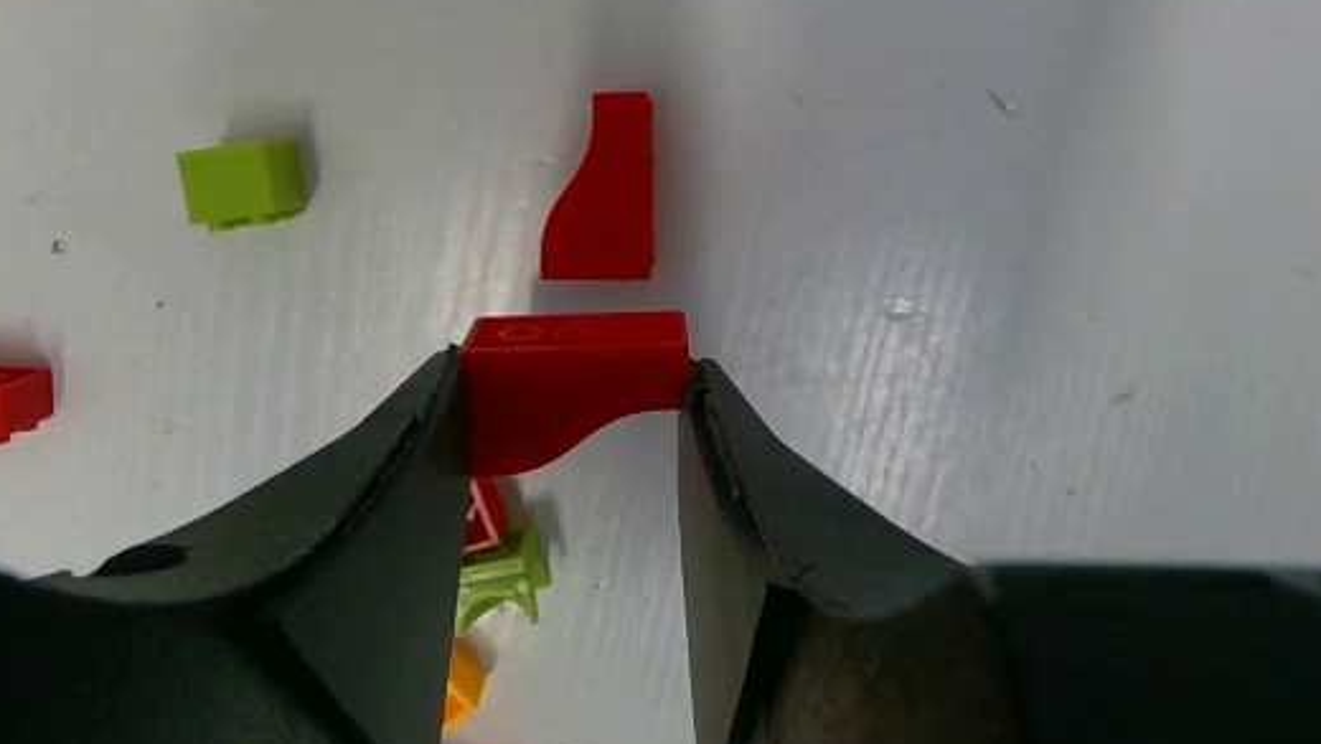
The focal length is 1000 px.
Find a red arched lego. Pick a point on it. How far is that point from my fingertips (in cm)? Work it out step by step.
Where the fingertips would meet: pixel (576, 376), depth: about 14.9 cm
Red arched lego: pixel (600, 224), depth: about 17.0 cm
Ahead = object depth - fingertip depth = 17.0 - 14.9 = 2.1 cm
Right of the fingertips: about 0.3 cm
Down from the fingertips: about -2.3 cm
Distance = sqrt(ahead^2 + right^2 + down^2) = sqrt(2.1^2 + 0.3^2 + (-2.3)^2) = 3.1 cm
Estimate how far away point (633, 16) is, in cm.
17.9
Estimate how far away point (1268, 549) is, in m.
0.184
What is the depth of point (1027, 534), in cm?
18.6
